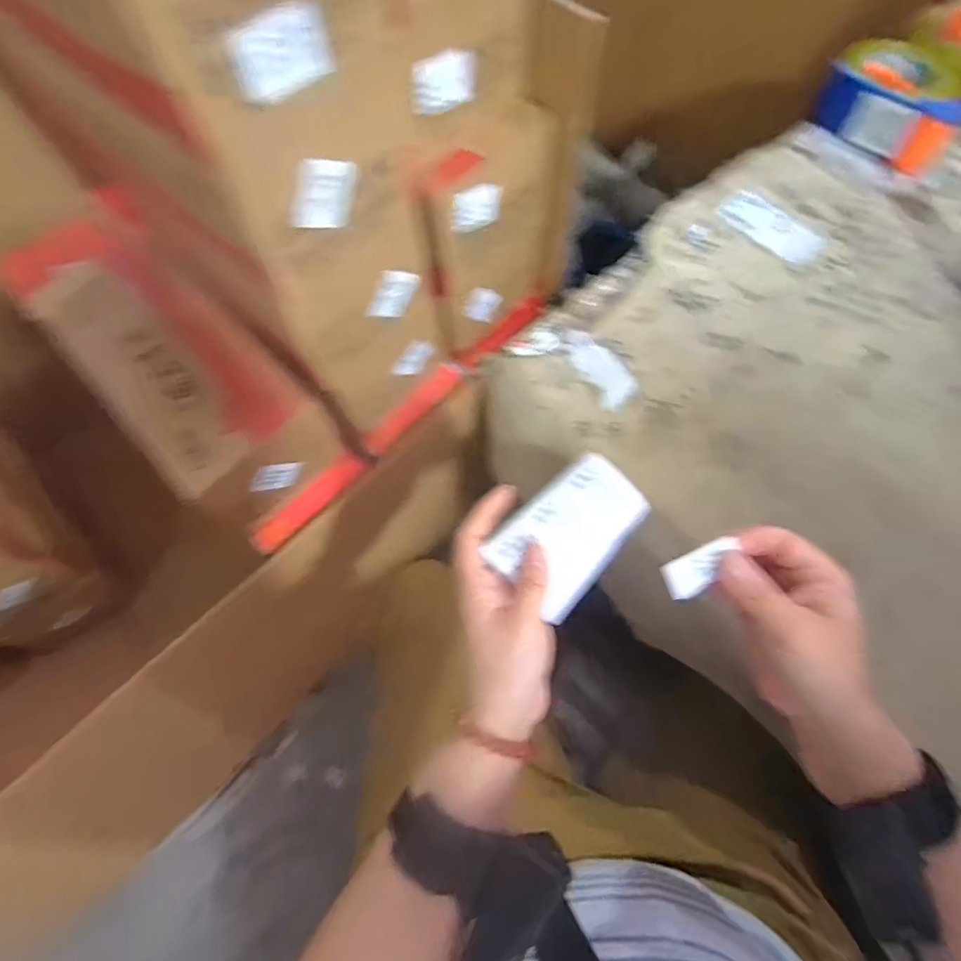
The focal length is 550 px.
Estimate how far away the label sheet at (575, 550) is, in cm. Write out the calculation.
Endpoints: (616, 467), (507, 579)
Physical size ~ 9.9 cm
Size in pixels = sqrt((616 - 507)**2 + (579 - 467)**2) = 156 px
Distance = focal length * physical size / size in pixels = 550 * 9.9 / 156 = 34.9 cm
